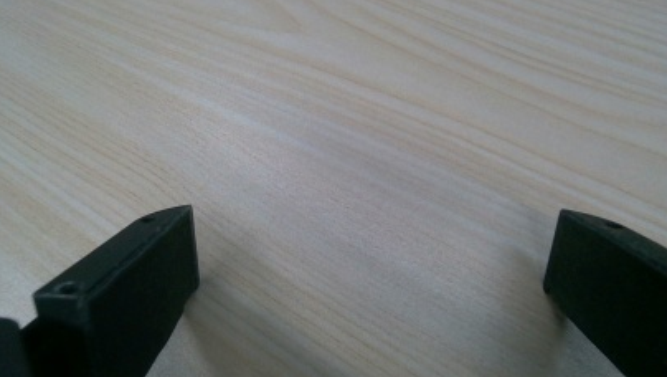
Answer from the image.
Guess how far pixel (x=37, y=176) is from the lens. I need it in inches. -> 4.4
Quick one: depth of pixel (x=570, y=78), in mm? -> 132
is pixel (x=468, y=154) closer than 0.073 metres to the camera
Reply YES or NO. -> NO.
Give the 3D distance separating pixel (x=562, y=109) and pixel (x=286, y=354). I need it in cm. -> 12.1
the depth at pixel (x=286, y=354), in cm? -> 8.9
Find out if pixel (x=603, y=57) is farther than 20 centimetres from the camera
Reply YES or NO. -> NO.
